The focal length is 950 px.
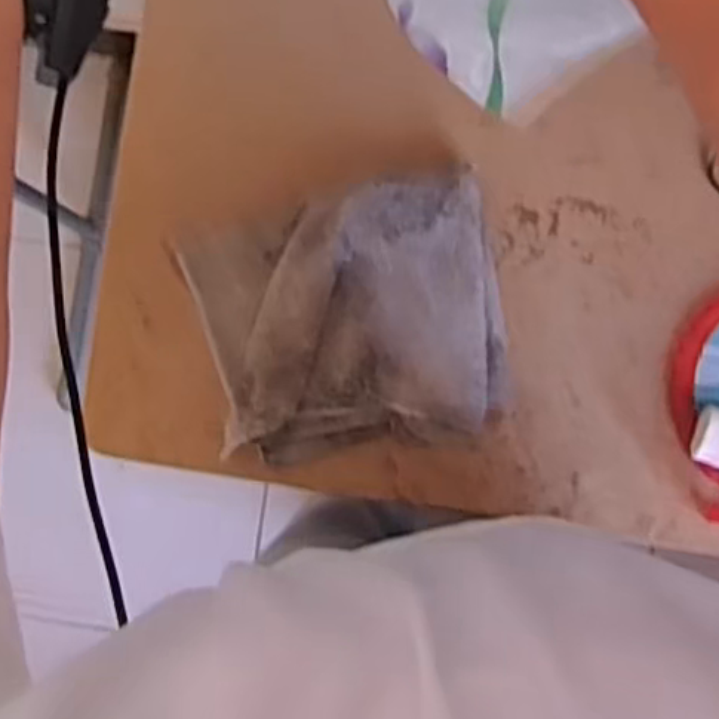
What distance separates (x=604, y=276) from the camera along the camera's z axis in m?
0.741

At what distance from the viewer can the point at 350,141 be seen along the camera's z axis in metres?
0.718

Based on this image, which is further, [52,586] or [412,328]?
[412,328]

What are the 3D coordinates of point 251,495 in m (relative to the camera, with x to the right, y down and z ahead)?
(-0.085, 0.107, 0.744)

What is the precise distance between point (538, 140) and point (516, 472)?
0.253 meters

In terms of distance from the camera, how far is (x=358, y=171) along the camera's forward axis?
28.26 inches

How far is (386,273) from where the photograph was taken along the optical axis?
27.83 inches

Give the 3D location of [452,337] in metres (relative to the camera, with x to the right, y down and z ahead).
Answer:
(0.068, -0.016, 0.699)

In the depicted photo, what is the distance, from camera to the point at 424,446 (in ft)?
2.381

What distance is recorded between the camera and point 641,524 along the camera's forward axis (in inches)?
29.05

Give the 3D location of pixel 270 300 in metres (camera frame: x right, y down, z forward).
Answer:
(-0.066, -0.044, 0.704)

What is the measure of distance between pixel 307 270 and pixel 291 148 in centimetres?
9.4

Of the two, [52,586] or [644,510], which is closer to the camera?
[52,586]

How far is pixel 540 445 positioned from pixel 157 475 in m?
0.296

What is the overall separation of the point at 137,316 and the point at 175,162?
0.396 feet

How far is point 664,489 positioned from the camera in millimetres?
736

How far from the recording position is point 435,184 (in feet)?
2.318

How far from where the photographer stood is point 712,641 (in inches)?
13.14

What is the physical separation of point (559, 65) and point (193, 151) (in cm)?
28.3

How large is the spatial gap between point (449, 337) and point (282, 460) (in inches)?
6.23
